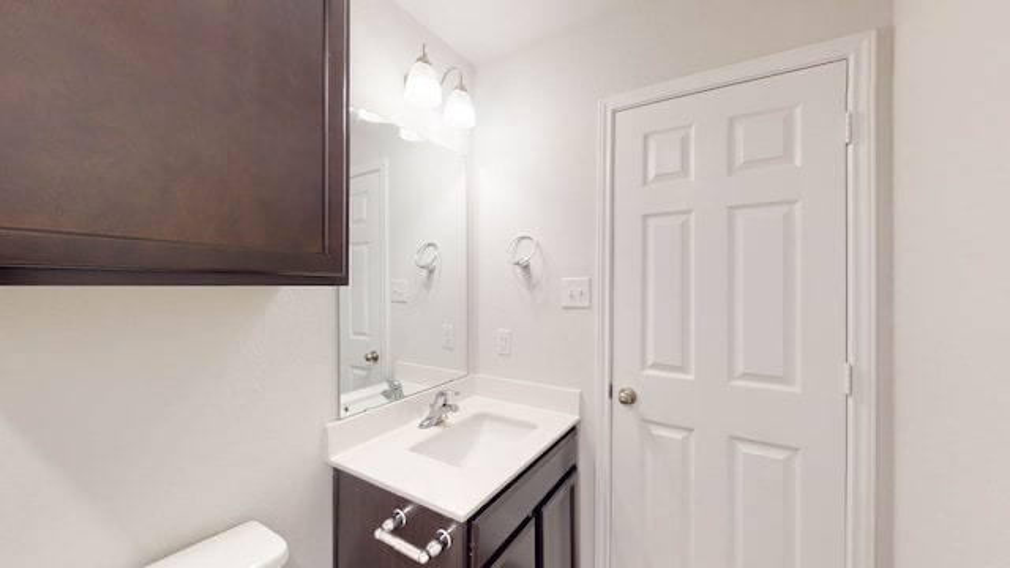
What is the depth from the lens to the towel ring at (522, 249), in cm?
167.1
